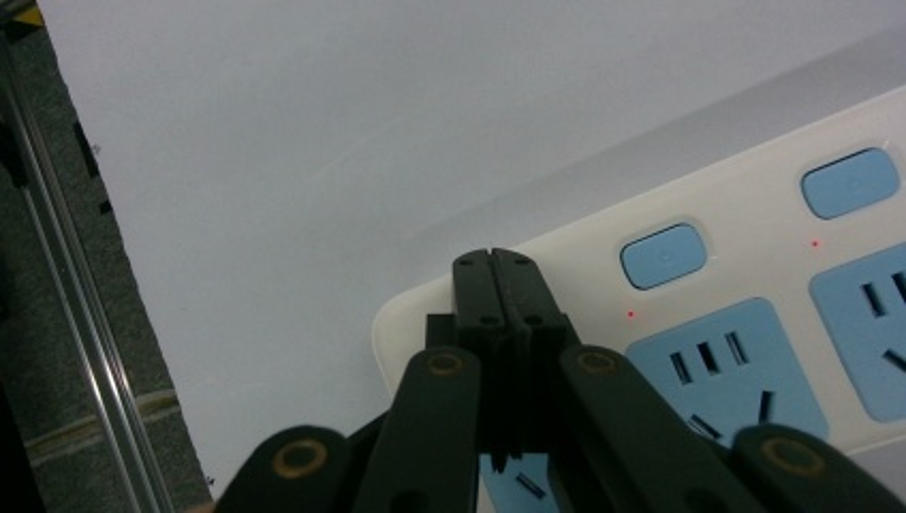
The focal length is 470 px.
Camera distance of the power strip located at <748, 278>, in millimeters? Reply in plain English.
The depth of the power strip located at <748, 278> is 104 millimeters.
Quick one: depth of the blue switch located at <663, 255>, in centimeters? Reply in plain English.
From the viewpoint of this photo, the blue switch located at <663, 255> is 10.7 centimeters away.
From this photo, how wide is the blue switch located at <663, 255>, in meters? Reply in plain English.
To fit around the blue switch located at <663, 255>, the fingers should spread 0.011 meters.
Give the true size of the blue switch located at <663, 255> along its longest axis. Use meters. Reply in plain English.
The span of the blue switch located at <663, 255> along its longest direction is 0.019 meters.
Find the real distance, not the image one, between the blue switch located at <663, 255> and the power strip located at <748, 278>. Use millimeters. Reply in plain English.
A straight line from the blue switch located at <663, 255> to the power strip located at <748, 278> would be 19 millimeters long.
